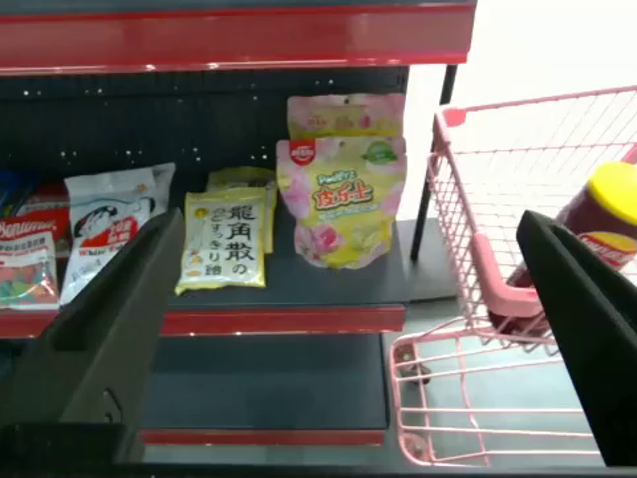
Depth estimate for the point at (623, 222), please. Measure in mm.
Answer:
Depth: 328 mm.
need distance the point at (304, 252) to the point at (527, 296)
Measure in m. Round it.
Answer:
Just about 0.35 m.
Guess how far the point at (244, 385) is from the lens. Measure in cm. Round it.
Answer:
Roughly 93 cm from the viewpoint.
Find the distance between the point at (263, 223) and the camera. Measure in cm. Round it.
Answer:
The depth is 69 cm.
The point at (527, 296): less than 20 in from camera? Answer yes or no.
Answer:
yes
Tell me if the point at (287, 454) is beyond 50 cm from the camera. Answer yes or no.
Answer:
yes
